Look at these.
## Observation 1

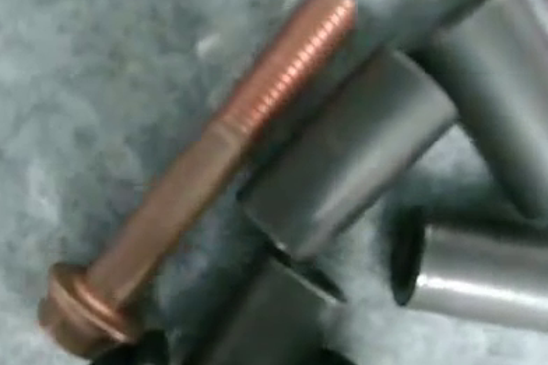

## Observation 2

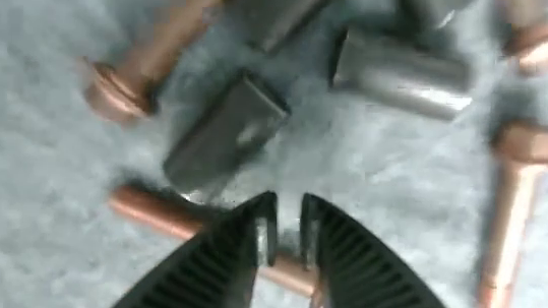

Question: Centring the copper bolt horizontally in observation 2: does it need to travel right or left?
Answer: Left.

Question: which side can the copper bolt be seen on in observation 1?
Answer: Left.

